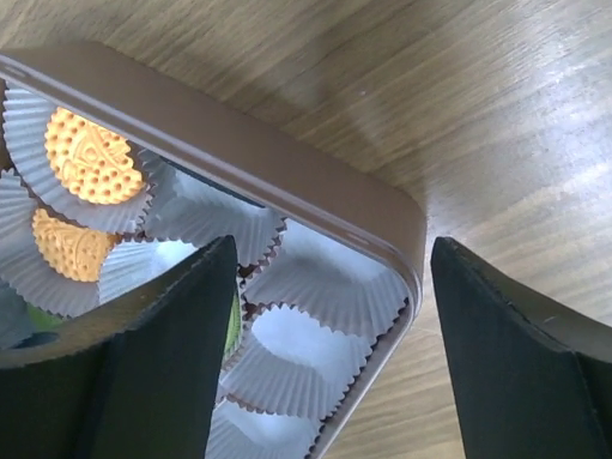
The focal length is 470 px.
depth reading for the surface at (175,204) = 8.4 inches.
the surface at (316,255) depth from viewpoint = 7.8 inches.
the surface at (495,453) camera distance = 3.8 inches.
